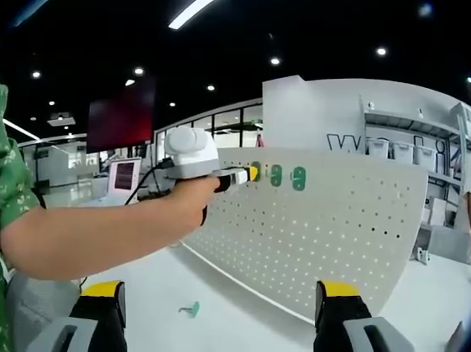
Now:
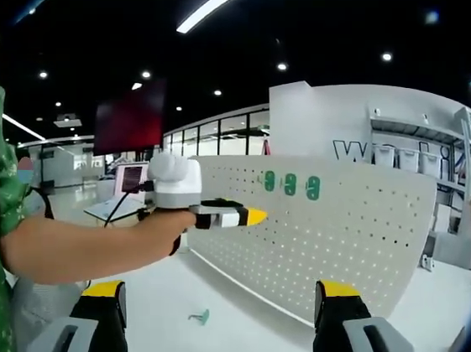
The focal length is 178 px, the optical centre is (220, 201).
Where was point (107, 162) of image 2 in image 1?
[101, 159]
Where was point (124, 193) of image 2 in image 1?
[118, 189]
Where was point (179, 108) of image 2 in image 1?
[172, 104]
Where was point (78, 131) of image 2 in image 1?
[72, 129]
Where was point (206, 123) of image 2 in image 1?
[199, 118]
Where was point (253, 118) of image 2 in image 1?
[246, 113]
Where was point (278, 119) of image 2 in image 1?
[271, 113]
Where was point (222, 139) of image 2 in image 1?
[215, 134]
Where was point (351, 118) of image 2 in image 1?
[345, 112]
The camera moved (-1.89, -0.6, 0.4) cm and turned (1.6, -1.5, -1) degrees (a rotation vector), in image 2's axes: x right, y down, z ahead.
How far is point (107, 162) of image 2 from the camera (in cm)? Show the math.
Match in image 1: (101, 159)
Lens distortion: too large to triangulate
Depth by eye ~ 441.5 cm
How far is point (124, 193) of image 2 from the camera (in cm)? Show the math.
Match in image 1: (118, 189)
Lens distortion: too large to triangulate
Depth by eye ~ 97.0 cm
